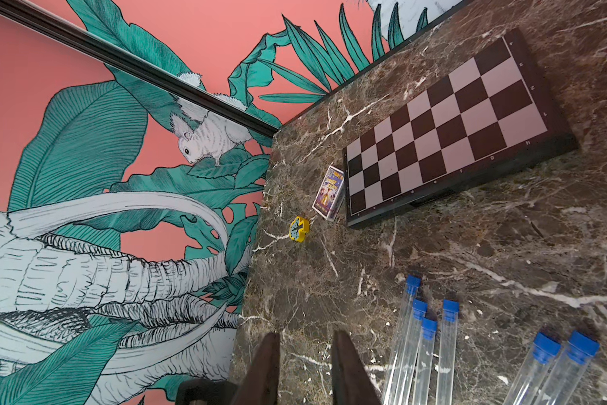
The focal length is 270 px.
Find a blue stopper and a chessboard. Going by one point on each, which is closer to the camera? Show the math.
Blue stopper: at (545, 346), depth ≈ 22.4 cm
Chessboard: at (484, 124), depth ≈ 29.8 cm
Depths: 22.4 < 29.8
Closer to the camera: blue stopper
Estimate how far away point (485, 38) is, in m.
0.355
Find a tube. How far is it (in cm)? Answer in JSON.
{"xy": [567, 372], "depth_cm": 21.5}
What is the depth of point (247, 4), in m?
0.501
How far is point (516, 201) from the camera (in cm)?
27.9
